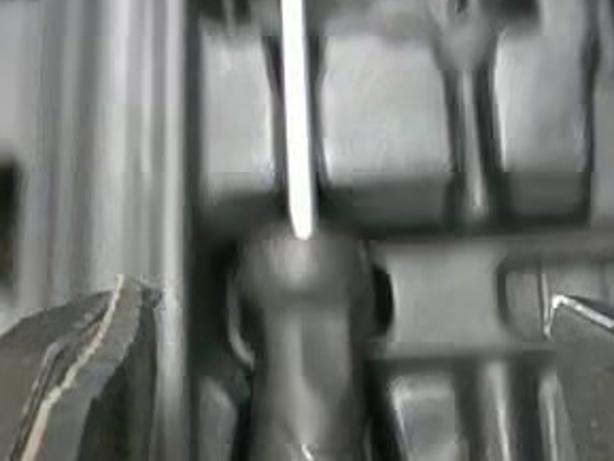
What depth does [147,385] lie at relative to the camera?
9.5 cm

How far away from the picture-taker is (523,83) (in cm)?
12.7

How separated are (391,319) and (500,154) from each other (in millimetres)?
30

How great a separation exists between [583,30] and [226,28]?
2.24 inches

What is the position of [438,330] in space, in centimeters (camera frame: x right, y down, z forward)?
(2.0, 1.5, 12.7)

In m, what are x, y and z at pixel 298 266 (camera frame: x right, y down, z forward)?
(-0.001, 0.005, 0.121)

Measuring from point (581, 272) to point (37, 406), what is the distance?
3.47 inches

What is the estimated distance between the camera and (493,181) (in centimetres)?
12.7

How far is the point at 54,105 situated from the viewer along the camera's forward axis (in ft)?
0.415

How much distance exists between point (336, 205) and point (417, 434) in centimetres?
3.6

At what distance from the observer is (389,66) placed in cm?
13.0

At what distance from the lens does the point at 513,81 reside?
127 mm

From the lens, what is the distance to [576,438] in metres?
0.100

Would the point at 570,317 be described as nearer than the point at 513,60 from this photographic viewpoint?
Yes

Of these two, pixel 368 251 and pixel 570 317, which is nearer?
pixel 570 317

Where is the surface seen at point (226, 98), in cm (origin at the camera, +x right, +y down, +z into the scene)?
(-1.2, -2.0, 13.1)

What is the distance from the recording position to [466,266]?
0.426ft

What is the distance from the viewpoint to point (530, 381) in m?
0.122

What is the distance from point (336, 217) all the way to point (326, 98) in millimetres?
18

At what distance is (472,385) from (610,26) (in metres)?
0.062
